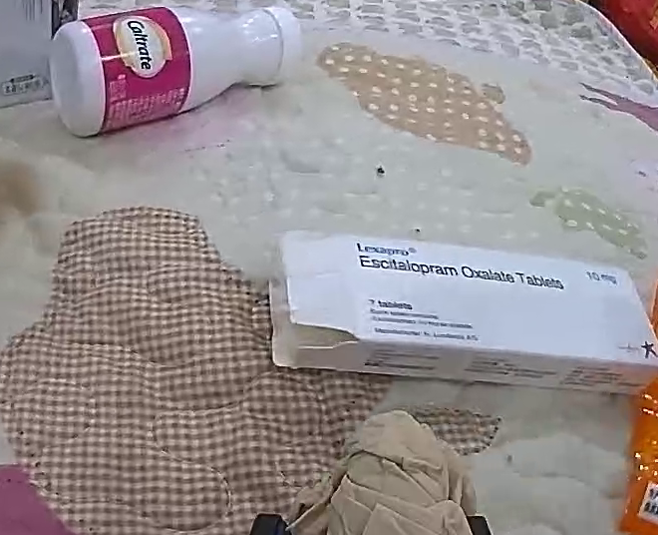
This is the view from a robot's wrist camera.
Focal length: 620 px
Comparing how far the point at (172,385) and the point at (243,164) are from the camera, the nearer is the point at (172,385).
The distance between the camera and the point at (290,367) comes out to 7 in.
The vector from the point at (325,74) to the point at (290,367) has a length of 8 in.
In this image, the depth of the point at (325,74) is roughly 12 in.
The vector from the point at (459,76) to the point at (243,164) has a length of 7 in.
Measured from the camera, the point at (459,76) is 14 in away.
